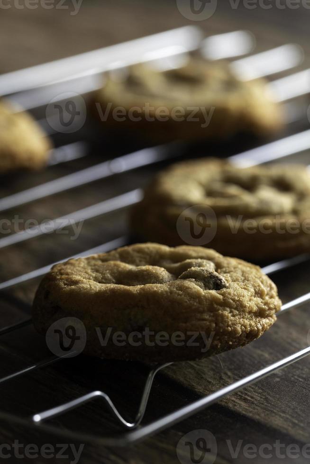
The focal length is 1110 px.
(1) Roughly how long would you say the blurred background cookie near (187,102) is?
Solution: Around 7.5 cm.
(2) Quick question, how long is the foreground cookie near (159,302)?
Solution: Around 6.4 cm.
(3) Need depth of the foreground cookie near (159,302) from the camera.
Solution: Around 28.5 cm.
